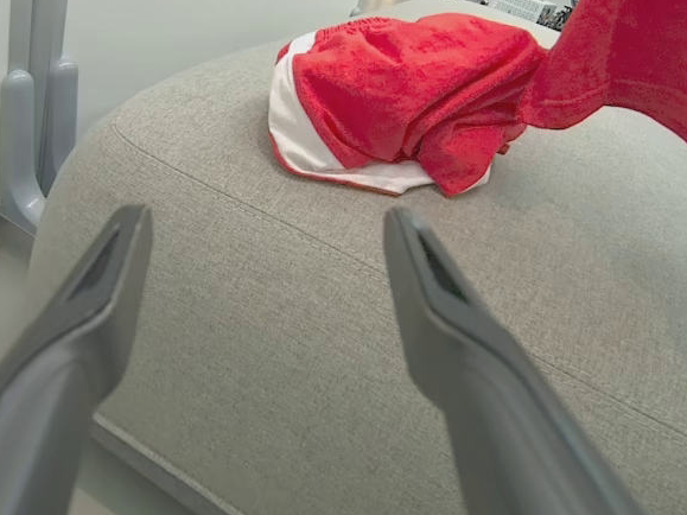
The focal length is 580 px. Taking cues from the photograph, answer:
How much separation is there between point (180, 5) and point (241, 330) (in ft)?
2.007

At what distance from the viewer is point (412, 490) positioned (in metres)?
0.352

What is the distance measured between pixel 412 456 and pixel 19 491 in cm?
30.5

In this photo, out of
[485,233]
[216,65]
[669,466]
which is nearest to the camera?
[669,466]

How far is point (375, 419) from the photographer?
343mm

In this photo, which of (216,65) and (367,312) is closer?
(367,312)

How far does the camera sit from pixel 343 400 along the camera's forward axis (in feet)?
1.130

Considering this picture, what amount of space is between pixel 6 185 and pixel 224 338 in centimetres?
45.1

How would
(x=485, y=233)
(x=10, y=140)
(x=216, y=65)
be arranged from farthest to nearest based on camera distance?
(x=10, y=140), (x=216, y=65), (x=485, y=233)

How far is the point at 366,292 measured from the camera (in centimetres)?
33.9

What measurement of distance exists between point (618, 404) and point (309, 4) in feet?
3.403

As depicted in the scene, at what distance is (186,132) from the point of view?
1.240 feet

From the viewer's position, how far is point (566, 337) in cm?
33.9

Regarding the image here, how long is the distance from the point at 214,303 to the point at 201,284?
0.046ft

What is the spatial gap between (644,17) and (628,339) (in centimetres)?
17.7

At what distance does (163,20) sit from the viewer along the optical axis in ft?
2.479

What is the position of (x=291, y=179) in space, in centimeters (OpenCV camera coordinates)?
(-3.2, -4.9, 36.4)

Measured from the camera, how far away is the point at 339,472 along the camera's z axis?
365 millimetres

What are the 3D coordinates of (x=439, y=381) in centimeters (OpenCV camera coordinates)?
(1.3, 1.7, 8.6)

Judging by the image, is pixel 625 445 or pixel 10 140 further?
pixel 10 140

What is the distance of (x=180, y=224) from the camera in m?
0.353

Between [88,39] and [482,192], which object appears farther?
[88,39]

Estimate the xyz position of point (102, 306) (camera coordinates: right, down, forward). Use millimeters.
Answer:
(-33, 7, 77)
